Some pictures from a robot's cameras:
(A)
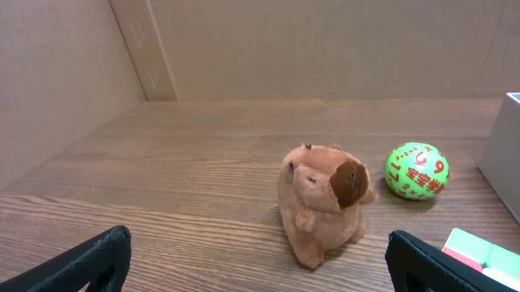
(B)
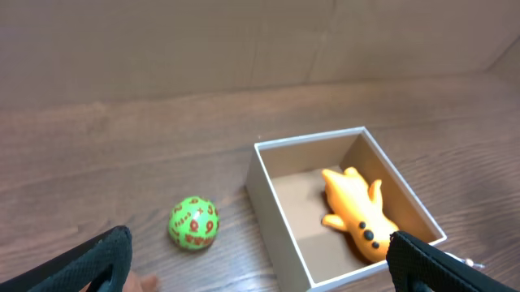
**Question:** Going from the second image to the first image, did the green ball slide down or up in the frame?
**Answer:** up

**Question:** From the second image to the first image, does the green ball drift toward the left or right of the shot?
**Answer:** right

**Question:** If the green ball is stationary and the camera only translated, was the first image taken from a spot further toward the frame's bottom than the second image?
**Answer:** yes

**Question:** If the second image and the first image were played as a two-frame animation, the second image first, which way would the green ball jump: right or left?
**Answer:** right

